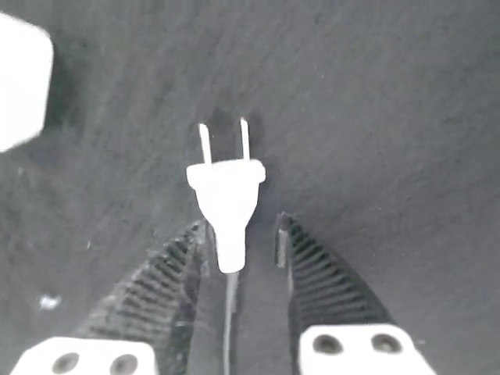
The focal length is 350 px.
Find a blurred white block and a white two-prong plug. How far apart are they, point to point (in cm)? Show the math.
Blurred white block: at (17, 81), depth ≈ 9.4 cm
White two-prong plug: at (227, 191), depth ≈ 11.0 cm
Gap across the image ≈ 6.2 cm
Depth gap = 11.0 − 9.4 = 1.6 cm
Straight-line distance = √(gap across the image² + depth gap²) = √(6.2² + 1.6²) = 6.4 cm
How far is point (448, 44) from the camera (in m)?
0.109
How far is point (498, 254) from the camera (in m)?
0.140
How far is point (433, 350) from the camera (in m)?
0.156
